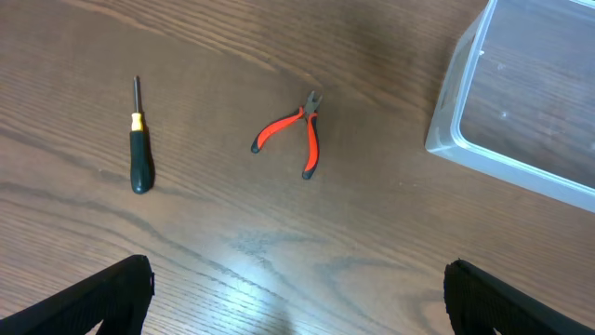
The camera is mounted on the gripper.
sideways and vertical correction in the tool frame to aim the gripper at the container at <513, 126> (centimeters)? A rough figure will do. In the gripper's frame, pointing the fingers straight at the container at <513, 126> calls for a shift of 27 cm right and 5 cm down.
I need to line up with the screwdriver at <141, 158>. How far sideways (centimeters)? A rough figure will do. 19 cm left, more or less.
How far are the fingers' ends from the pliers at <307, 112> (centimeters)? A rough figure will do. The fingertips are 30 cm from the pliers at <307, 112>.
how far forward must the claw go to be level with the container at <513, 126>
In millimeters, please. The container at <513, 126>: 297 mm.
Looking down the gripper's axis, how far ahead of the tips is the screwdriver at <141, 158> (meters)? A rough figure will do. About 0.26 m.
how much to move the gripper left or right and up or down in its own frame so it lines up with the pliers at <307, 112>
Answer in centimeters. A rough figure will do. The alignment correction needed for the pliers at <307, 112> in gripper coordinates is 1 cm right and 3 cm down.
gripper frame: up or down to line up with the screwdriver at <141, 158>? In gripper coordinates, pointing straight at the screwdriver at <141, 158> requires the gripper to move down.
